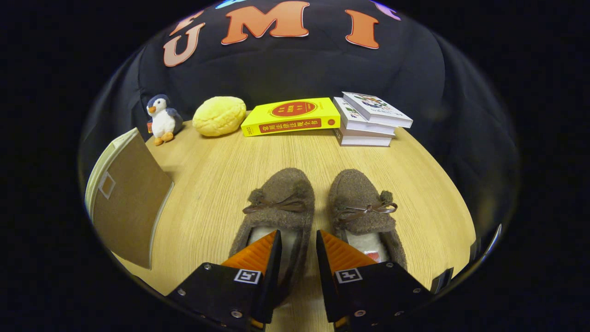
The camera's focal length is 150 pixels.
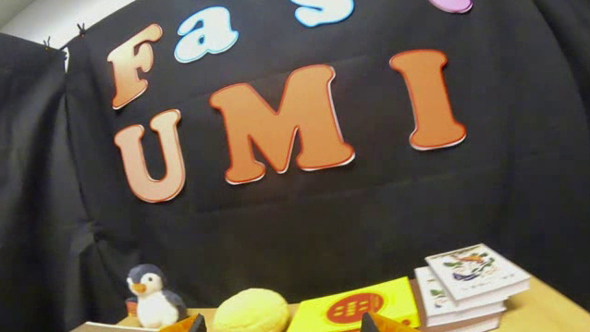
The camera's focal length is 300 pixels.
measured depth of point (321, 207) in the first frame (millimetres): 234
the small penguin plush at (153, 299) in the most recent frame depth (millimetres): 617
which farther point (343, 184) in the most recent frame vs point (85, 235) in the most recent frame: point (85, 235) in the most recent frame
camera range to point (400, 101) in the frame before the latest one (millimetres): 551
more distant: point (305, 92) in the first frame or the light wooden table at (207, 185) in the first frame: point (305, 92) in the first frame
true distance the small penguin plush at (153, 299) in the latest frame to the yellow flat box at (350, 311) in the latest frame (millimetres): 473
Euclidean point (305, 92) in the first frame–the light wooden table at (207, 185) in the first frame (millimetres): 540
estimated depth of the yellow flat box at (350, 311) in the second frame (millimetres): 534
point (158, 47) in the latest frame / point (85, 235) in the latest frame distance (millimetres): 859
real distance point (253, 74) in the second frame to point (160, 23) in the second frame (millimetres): 491
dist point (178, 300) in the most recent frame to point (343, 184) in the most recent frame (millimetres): 545
